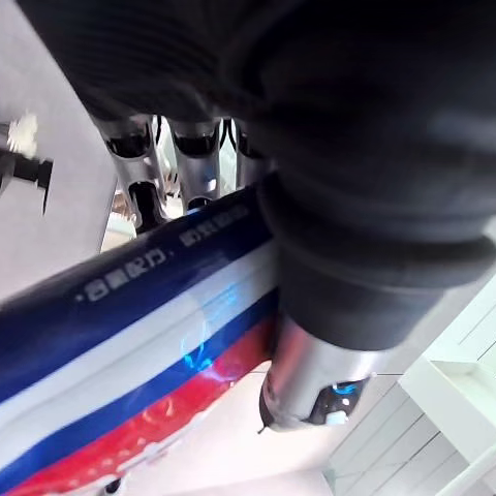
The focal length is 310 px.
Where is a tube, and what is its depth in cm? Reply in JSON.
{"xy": [103, 363], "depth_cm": 7.5}
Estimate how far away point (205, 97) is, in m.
0.069
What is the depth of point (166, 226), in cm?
8.5
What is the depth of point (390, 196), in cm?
5.1
